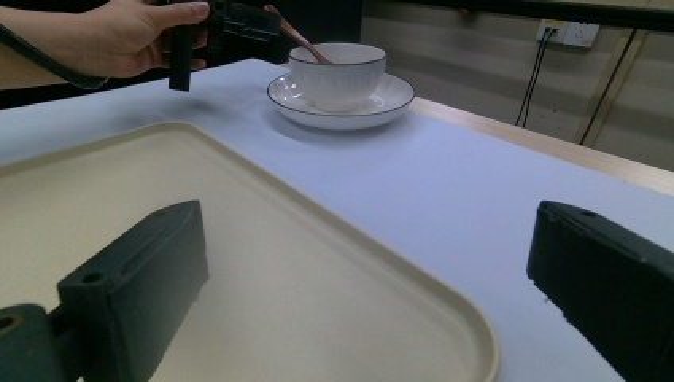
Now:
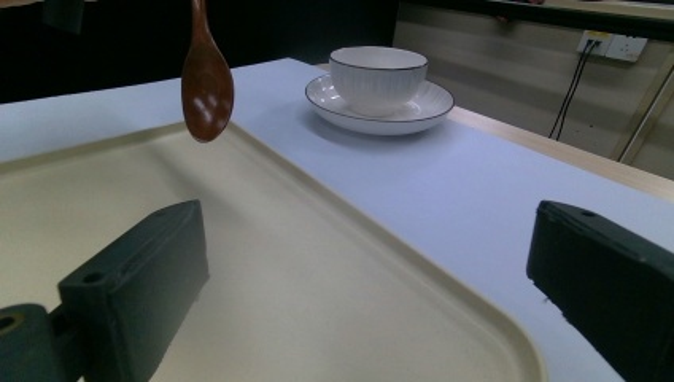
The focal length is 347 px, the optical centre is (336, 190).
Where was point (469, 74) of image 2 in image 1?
[436, 66]
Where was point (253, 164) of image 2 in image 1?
[215, 167]
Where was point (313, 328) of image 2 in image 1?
[277, 328]
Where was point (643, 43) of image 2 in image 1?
[595, 29]
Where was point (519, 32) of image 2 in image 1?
[480, 23]
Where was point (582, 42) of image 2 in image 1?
[540, 30]
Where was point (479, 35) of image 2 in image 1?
[443, 28]
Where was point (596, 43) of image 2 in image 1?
[554, 31]
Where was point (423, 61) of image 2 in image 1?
[382, 54]
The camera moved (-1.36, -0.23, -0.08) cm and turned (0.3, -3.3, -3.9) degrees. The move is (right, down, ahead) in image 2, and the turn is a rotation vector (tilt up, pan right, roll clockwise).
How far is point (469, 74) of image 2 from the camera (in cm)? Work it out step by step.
Same point in image 1: (436, 66)
Lens distortion: small
With the camera's turn undone = (436, 66) rotated by (-0.3, 3.3, 3.9) degrees = (466, 74)
Shift in x = 466 − 469 = -3 px, too small to triangulate
Depth ≈ 146.7 cm
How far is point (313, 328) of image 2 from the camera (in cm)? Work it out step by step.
Same point in image 1: (277, 328)
Lens distortion: small
With the camera's turn undone = (277, 328) rotated by (-0.3, 3.3, 3.9) degrees = (288, 325)
Shift in x = 288 − 313 = -25 px
Pixels from centre = 288 − 336 = -48 px
Depth = (focal length × move right − pixels from centre × move ahead) / shift = (347 × (-1.36) − (-48) × (-0.08)) / (-25) = (-471.92 − 3.84) / (-25) = -475.76 / (-25) = 19.0 cm
